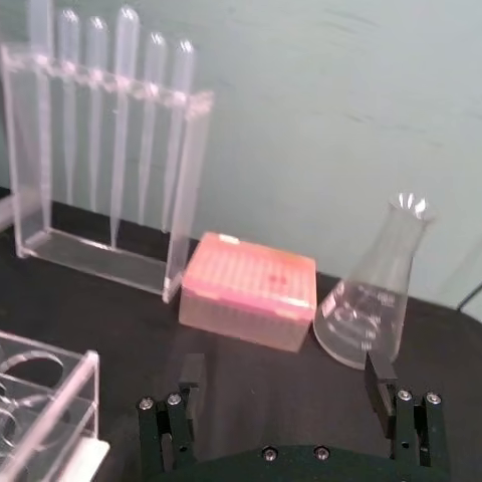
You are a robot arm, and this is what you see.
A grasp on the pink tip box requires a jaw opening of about 0.11 m.
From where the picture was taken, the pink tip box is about 0.33 m away.
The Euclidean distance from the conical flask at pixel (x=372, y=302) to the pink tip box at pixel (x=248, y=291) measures 0.10 m.
